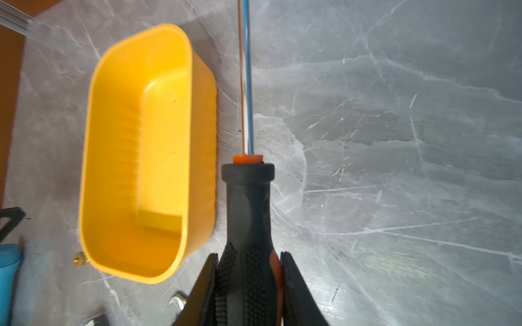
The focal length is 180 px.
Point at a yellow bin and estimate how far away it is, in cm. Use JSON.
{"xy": [147, 197], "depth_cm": 26.5}
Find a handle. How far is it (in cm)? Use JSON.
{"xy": [249, 279], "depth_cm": 6.9}
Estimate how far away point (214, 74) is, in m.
0.243
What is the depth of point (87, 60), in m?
0.365
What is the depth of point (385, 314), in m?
0.155
